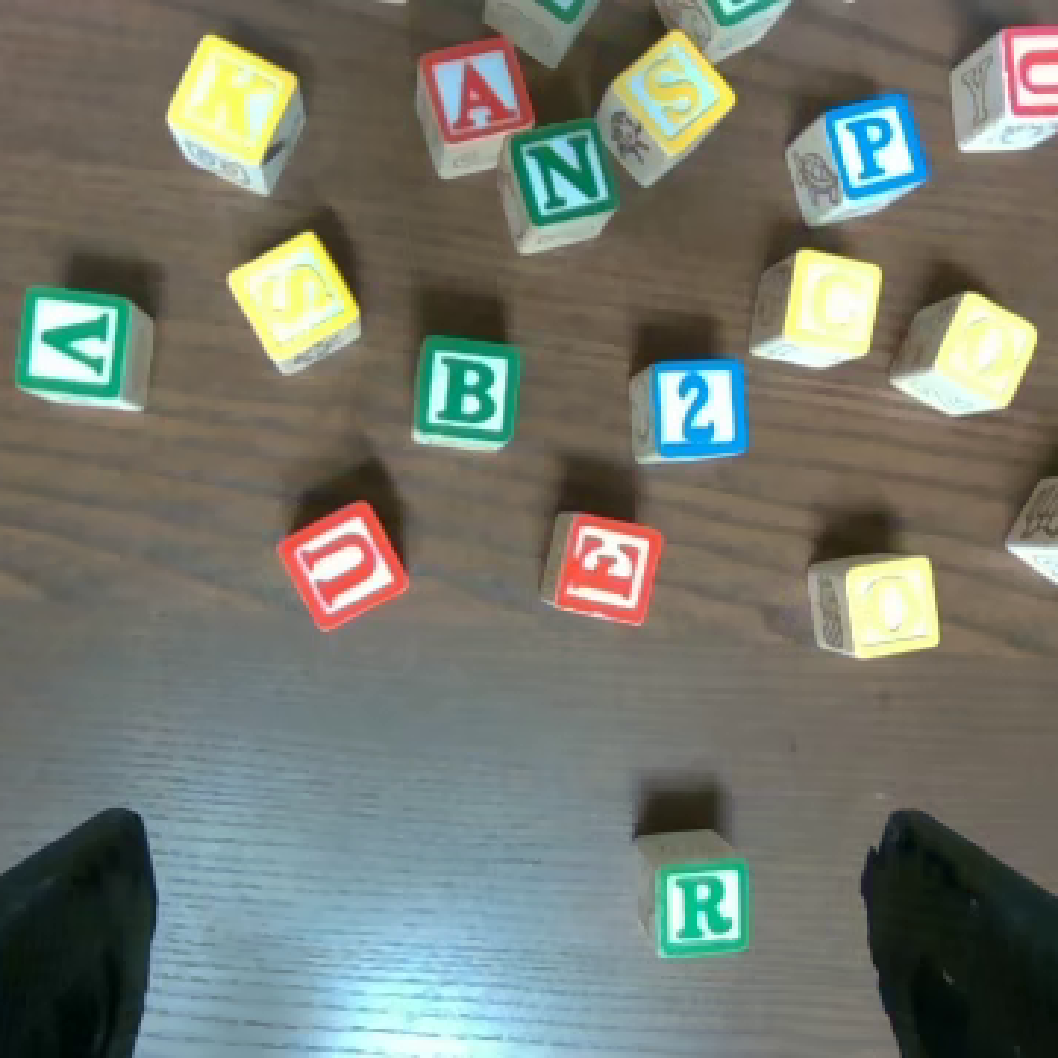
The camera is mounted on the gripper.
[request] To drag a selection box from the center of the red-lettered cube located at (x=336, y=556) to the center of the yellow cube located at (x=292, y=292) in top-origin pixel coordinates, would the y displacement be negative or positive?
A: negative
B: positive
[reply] A
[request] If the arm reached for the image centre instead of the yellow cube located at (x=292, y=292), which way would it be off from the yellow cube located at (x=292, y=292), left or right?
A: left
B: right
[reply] B
